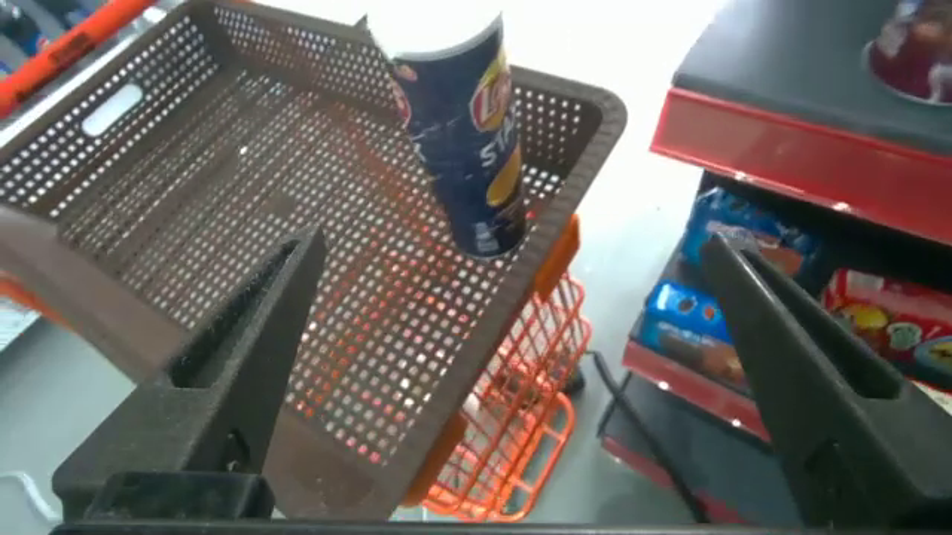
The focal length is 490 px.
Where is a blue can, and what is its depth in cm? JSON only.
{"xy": [461, 134], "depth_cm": 26.8}
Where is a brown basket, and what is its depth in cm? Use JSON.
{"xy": [149, 179], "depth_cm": 50.1}
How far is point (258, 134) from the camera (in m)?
0.514
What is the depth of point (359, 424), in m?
0.361
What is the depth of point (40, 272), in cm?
36.4
